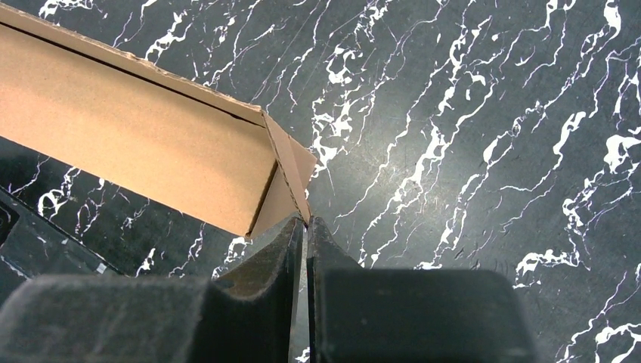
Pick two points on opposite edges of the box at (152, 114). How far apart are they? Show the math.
Real span ≈ 6.9 cm
Edge pixels: (123, 187), (170, 73)
Span in pixels = √((170 − 123)² + (187 − 73)²) = 123 px
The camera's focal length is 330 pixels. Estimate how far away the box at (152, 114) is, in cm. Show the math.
Distance = focal length × real span / span in pixels = 330 × 6.9 / 123 = 18.5 cm
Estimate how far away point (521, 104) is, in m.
0.35
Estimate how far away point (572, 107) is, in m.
0.34
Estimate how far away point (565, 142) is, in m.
0.34
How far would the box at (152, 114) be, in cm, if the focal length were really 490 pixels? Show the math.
Distance = focal length × real span / span in pixels = 490 × 6.9 / 123 = 27.5 cm
